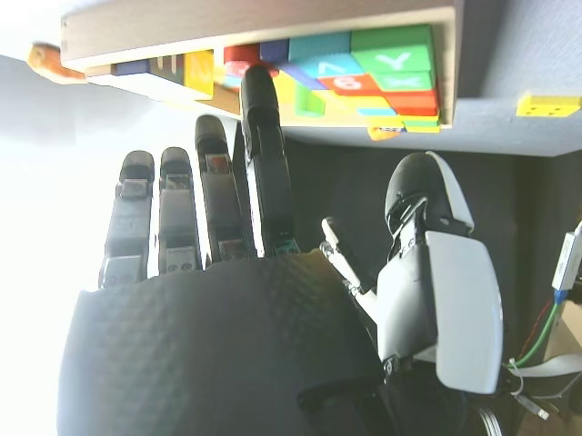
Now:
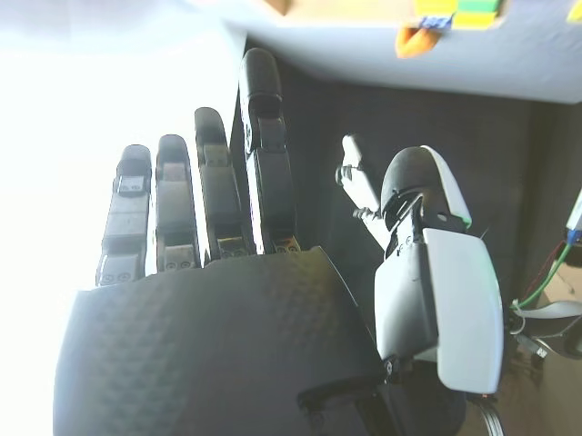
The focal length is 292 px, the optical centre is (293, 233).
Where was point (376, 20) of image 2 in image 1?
[342, 124]
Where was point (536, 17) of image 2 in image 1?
[487, 110]
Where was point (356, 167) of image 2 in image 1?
[334, 248]
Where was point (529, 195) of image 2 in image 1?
[527, 239]
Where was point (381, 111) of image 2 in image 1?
[371, 170]
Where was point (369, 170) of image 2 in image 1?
[347, 251]
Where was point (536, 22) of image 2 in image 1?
[489, 112]
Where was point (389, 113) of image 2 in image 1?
[379, 171]
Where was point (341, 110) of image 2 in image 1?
[333, 172]
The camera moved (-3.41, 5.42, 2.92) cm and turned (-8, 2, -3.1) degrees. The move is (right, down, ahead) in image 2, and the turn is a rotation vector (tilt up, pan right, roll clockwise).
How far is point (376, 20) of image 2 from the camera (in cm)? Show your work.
Same point in image 1: (342, 124)
Lens distortion: too large to triangulate
Depth by eye ~ 30.7 cm
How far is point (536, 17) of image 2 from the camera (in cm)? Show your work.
Same point in image 1: (487, 110)
Lens distortion: too large to triangulate
Depth by eye ~ 28.9 cm
